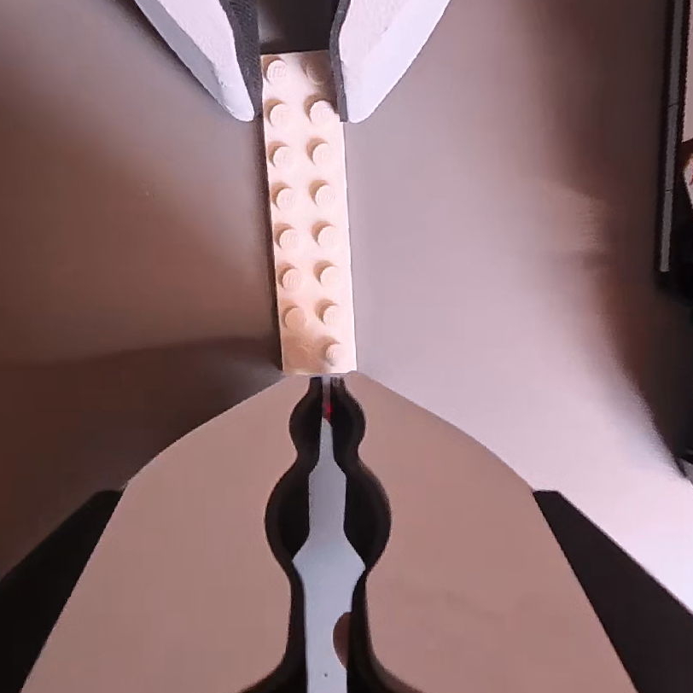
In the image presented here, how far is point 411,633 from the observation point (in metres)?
0.072

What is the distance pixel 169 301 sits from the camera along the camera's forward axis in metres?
0.152

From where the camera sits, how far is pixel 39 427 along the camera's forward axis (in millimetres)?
154

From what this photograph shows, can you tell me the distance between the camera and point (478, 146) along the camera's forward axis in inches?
5.90

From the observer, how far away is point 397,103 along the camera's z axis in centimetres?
14.9
